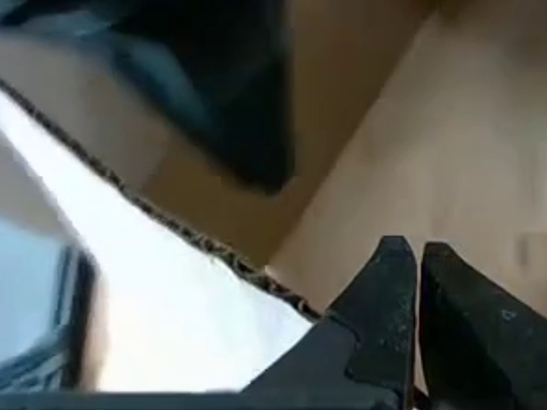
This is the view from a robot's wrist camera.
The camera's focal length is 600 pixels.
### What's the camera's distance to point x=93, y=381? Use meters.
I'd estimate 0.432 meters.

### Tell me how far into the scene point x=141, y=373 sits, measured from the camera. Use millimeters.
Somewhere near 412 millimeters.

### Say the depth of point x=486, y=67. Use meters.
Estimated at 0.314 meters.

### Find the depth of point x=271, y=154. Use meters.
Its depth is about 0.153 meters.

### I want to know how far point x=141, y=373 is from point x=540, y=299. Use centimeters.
About 25.7 centimeters, straight-line.

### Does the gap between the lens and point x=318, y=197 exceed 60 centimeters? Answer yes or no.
No.

